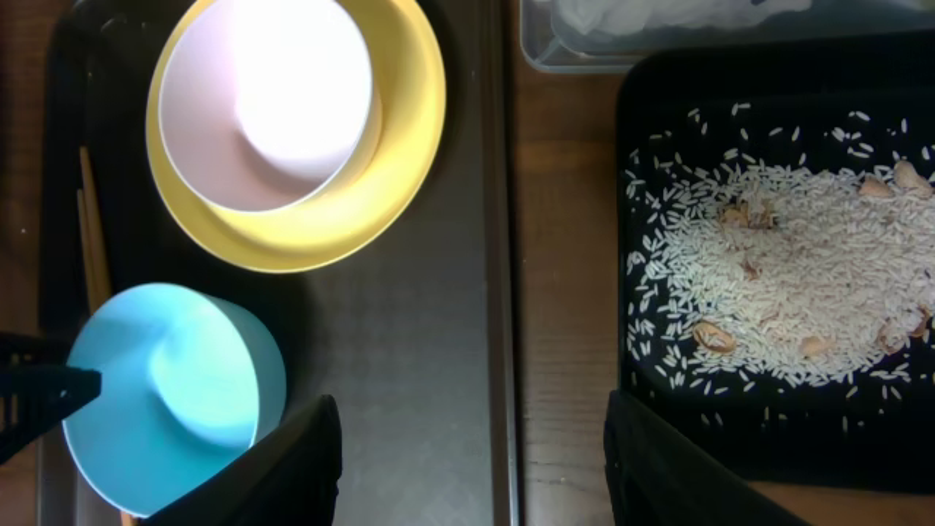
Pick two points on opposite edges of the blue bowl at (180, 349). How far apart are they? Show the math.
Real size ≈ 11.5 cm
Edge pixels: (73, 455), (254, 317)
Size in pixels = √((254 - 73)² + (455 - 317)²) = 228 px
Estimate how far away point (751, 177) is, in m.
0.232
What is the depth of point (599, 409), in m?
0.246
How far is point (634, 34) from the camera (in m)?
0.227
